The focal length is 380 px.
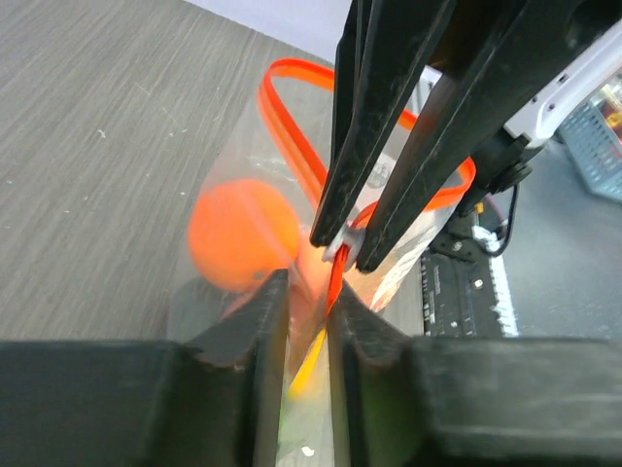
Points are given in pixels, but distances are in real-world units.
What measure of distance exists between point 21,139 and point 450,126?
43.5 cm

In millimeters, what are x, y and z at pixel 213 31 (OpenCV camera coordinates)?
(-153, -317, 588)

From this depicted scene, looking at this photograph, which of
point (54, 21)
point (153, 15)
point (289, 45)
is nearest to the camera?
point (54, 21)

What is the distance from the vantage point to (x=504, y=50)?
0.260ft

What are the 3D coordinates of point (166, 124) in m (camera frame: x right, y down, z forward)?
(-0.172, -0.132, 0.452)

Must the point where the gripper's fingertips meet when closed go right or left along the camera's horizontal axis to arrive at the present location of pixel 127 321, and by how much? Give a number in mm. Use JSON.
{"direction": "left", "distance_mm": 152}

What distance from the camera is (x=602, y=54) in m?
0.356

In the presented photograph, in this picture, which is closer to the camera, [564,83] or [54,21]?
[564,83]

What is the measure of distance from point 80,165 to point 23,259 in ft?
0.367

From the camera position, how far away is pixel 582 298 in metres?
0.543

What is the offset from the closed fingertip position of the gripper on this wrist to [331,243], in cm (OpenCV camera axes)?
(0.8, -1.4, -3.5)

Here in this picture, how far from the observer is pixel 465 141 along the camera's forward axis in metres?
0.091

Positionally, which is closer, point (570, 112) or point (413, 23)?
point (413, 23)

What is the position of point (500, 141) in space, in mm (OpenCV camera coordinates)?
(214, -106, 430)

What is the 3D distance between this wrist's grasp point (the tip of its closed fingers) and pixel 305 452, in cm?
23.0

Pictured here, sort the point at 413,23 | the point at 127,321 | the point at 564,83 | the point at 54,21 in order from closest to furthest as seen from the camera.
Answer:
1. the point at 413,23
2. the point at 127,321
3. the point at 564,83
4. the point at 54,21

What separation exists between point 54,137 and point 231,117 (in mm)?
201

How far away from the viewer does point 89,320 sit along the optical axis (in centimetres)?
30.9

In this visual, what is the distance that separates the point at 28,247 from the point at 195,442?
0.365 meters

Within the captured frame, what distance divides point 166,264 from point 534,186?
624 millimetres

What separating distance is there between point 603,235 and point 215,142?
666mm

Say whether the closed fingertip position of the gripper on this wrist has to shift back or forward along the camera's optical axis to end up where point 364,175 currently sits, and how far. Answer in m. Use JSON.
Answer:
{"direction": "back", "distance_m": 0.049}

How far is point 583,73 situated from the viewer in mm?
369

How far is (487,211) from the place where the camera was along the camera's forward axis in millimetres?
577

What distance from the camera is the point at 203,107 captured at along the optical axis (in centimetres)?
48.8

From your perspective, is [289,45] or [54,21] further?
[289,45]

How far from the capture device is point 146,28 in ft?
1.755
